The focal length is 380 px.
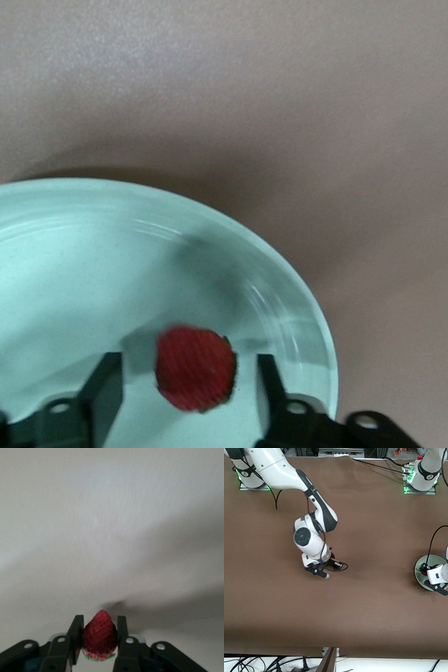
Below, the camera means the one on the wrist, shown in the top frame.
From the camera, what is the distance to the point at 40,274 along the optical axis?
0.140 metres

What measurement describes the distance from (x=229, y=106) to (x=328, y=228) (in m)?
0.068

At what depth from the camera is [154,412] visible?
0.167 meters

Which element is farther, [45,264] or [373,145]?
[373,145]

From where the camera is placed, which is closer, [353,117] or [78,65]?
[78,65]

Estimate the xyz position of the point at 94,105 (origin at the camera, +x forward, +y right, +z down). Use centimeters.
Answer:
(13.4, -4.6, -4.2)

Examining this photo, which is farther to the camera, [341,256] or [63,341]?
[341,256]

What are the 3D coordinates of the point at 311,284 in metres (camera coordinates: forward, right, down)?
(0.174, 0.040, 0.028)

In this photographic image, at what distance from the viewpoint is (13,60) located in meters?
0.124

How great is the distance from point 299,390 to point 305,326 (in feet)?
0.115

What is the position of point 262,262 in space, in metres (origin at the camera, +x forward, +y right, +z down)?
(0.142, 0.014, 0.014)

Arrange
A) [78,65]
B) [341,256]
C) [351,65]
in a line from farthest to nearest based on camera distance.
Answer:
[341,256]
[351,65]
[78,65]

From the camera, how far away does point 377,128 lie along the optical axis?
0.159 meters

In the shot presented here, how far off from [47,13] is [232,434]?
0.622 feet

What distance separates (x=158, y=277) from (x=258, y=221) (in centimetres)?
4.7

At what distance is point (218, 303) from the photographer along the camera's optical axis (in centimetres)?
15.7

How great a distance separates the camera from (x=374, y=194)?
0.550 feet

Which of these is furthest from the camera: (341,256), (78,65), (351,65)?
(341,256)

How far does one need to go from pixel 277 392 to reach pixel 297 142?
3.70 inches

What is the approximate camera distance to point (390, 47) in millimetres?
150

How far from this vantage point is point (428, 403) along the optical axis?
213 mm

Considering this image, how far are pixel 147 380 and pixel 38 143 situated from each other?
10.7 centimetres

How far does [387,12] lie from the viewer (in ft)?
0.479
